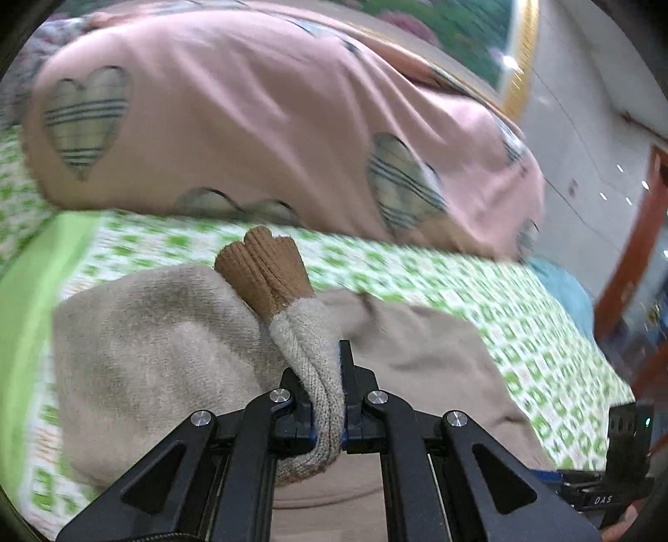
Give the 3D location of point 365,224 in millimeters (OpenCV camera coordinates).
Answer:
(70, -108, 488)

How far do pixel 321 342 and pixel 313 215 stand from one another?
0.369 m

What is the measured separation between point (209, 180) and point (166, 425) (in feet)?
1.172

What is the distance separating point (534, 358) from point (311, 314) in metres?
0.489

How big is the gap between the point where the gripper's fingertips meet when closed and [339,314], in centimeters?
23.6

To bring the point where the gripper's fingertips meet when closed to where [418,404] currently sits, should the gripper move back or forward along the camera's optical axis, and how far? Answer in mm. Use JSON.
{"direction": "forward", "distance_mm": 146}

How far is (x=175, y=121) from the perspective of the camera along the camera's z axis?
27.9cm

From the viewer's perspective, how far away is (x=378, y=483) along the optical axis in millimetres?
199

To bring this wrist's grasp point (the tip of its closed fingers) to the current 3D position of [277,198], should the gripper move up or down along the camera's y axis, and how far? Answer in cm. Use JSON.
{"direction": "up", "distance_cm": 17.1}

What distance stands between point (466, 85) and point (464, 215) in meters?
0.399

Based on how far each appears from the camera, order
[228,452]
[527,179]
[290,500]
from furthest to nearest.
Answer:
[527,179]
[290,500]
[228,452]

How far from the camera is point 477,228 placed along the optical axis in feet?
1.911

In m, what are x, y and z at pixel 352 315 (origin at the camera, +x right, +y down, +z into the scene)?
(0.034, 0.052, 0.373)

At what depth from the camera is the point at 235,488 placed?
0.041 metres

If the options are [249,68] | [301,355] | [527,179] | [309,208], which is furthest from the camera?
[527,179]

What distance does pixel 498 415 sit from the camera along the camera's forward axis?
10.45 inches

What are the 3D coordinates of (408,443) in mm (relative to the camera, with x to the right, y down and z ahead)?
(21, 44, 57)

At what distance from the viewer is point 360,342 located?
34.7cm

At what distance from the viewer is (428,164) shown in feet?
1.504

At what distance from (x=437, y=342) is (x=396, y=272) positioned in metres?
0.158

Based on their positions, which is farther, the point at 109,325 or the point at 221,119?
the point at 221,119

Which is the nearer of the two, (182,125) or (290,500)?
(290,500)

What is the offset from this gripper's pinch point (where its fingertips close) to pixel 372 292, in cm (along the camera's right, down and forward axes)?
(6.9, -1.6, 27.9)

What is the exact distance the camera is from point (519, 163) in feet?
1.820

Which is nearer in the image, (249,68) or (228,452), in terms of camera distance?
(228,452)

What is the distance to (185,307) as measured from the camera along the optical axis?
0.139m

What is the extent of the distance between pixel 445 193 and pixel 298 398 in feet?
1.796
